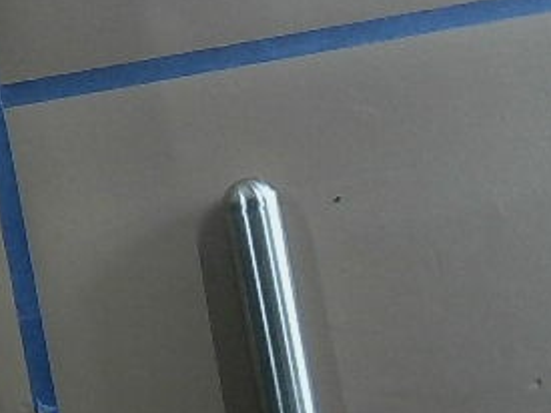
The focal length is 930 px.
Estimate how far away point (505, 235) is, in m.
0.392
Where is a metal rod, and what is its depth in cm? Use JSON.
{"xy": [261, 245], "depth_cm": 37.6}
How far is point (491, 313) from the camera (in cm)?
39.2
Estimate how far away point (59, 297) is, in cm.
38.8
